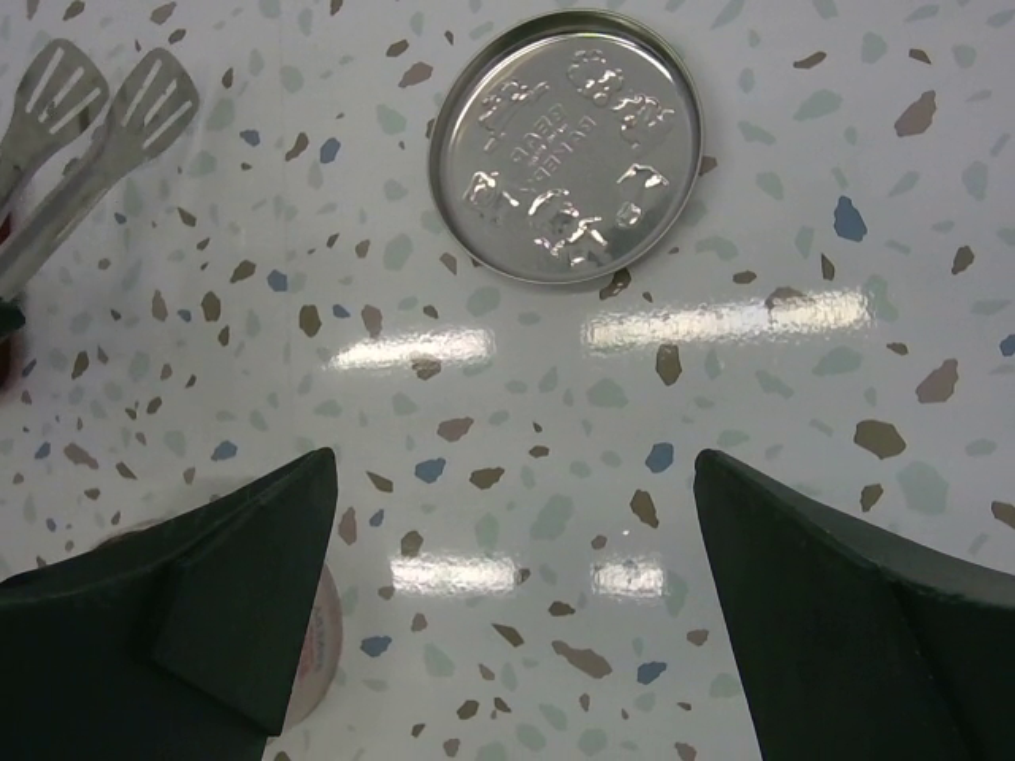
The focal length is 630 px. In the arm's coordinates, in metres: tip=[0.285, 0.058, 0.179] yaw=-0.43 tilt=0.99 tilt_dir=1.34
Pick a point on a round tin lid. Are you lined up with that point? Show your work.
Round tin lid: pixel (565, 143)
Where the gripper would land if it went straight down: (618, 454)
Offset right in the image ~ -0.023 m
Offset up in the image ~ 0.157 m
Image right, in the arm's axes = (cos(yaw), sin(yaw)) = (cos(-0.43), sin(-0.43)) = (0.909, -0.417)
Image up, in the arm's axes = (-sin(yaw), cos(yaw)) = (0.417, 0.909)
Move = offset right * image right + offset up * image up = -0.023 * (0.909, -0.417) + 0.157 * (0.417, 0.909) = (0.045, 0.152) m
Target = tip + move = (0.285, 0.058) + (0.045, 0.152) = (0.330, 0.210) m
Length of the move = sqrt(0.045**2 + 0.152**2) = 0.159 m
Lined up (within 0.02 m)? 0.159 >= 0.02, so no
